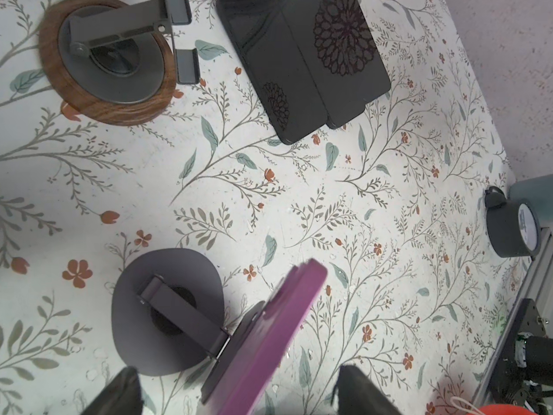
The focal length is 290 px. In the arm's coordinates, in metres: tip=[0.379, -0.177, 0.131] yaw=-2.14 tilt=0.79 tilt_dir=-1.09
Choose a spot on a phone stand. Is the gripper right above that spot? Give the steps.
Phone stand: at (140, 342)
Where the gripper would land: (240, 385)
Offset right in the picture ≈ -0.011 m
Offset up in the picture ≈ -0.007 m (measured parallel to the ground, though from here the point appears above the landing spot)
Picture right, in the arm's axes = (cos(yaw), sin(yaw)) = (cos(-2.14), sin(-2.14)) = (-0.539, -0.842)
Picture up, in the arm's axes = (-sin(yaw), cos(yaw)) = (0.842, -0.539)
Move = offset right × picture right + offset up × picture up = -0.011 × (-0.539, -0.842) + (-0.007) × (0.842, -0.539) = (0.000, 0.013) m
New position = tip + move = (0.379, -0.177) + (0.000, 0.013) = (0.379, -0.164) m
Length of the move = √(0.000² + 0.013²) = 0.013 m
Lined up (within 0.02 m)? 0.013 < 0.02, so yes
